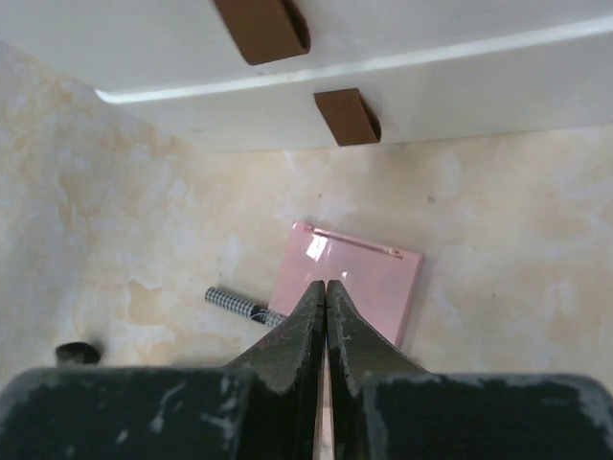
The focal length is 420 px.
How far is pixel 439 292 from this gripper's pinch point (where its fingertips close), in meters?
0.079

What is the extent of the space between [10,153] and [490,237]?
0.407 meters

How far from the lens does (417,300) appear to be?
0.673 feet

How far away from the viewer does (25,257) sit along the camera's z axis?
13.89 inches

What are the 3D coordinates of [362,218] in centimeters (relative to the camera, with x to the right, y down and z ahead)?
(3.1, -0.6, 22.5)

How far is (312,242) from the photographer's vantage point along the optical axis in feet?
0.744

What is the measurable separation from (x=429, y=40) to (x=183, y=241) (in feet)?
0.658

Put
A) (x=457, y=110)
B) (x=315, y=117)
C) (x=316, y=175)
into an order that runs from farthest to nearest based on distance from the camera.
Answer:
(x=316, y=175), (x=315, y=117), (x=457, y=110)

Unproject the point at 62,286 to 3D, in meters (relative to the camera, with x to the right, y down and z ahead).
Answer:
(-0.184, 0.043, 0.327)

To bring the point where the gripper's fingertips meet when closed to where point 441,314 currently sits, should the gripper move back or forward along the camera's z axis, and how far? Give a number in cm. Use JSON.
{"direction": "forward", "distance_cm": 5.0}

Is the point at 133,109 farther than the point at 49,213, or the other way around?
the point at 49,213

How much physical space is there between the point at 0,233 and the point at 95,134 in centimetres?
12.9

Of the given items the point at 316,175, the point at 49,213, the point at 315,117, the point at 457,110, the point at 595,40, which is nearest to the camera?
the point at 595,40

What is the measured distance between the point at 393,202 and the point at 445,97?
65mm

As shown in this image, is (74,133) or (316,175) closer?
(316,175)

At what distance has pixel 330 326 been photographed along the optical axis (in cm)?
10.1

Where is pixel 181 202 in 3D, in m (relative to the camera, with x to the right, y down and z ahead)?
(-0.083, -0.018, 0.286)

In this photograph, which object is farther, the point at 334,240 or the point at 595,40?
the point at 334,240

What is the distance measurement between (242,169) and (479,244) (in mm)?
151

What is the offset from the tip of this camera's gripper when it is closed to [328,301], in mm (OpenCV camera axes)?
(-1, -1, -28)

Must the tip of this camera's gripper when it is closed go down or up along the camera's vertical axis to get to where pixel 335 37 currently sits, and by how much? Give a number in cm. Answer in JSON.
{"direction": "up", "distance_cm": 8.7}

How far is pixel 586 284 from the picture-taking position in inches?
6.78

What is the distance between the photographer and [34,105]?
0.381 meters

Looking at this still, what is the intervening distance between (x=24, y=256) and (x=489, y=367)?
0.359 metres

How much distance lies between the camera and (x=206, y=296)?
0.836ft

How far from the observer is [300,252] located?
23.0 cm

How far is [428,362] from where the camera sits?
0.649 feet
